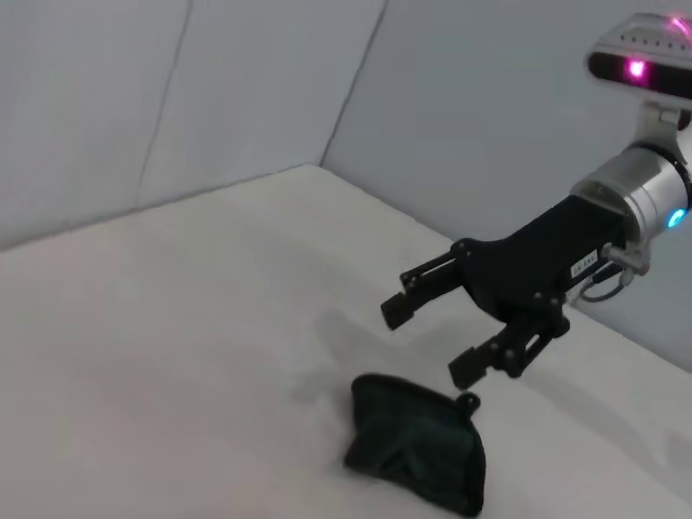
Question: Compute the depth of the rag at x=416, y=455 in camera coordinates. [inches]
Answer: 17.2

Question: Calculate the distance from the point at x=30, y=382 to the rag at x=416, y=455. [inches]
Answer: 9.5

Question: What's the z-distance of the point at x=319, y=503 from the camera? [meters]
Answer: 0.395

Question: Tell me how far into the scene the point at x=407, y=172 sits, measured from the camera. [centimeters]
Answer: 86.4

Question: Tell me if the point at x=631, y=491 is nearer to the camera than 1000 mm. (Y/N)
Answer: Y.

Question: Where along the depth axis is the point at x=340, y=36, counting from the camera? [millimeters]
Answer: 752

